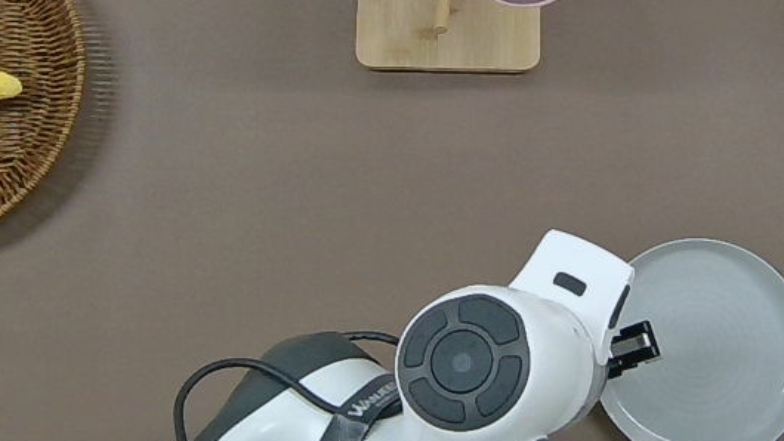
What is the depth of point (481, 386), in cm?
50.9
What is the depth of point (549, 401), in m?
0.544
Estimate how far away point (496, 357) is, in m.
0.513
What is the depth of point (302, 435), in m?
0.563
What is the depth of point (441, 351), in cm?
51.9
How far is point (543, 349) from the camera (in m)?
0.529
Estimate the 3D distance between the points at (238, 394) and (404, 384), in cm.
11.1
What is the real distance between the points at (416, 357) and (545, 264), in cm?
16.6
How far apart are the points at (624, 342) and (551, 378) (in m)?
0.219
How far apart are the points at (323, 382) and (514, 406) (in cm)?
12.6
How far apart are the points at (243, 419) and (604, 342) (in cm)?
22.6
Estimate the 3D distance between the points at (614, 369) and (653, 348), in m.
0.043
